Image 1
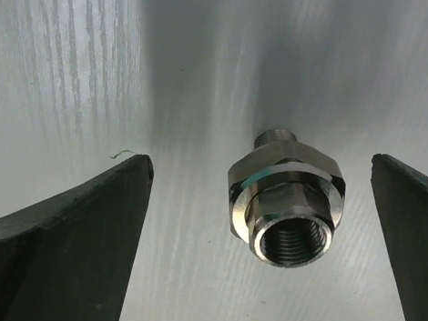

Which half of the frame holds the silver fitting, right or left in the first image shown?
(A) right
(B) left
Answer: A
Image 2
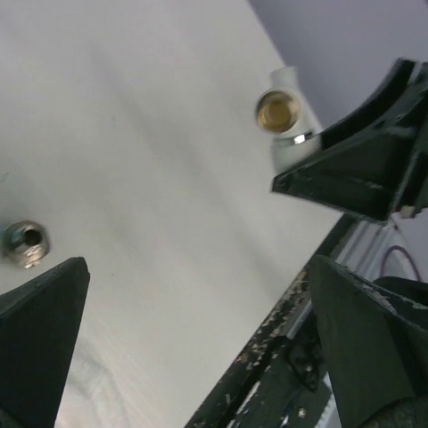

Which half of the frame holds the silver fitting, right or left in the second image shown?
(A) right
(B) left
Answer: B
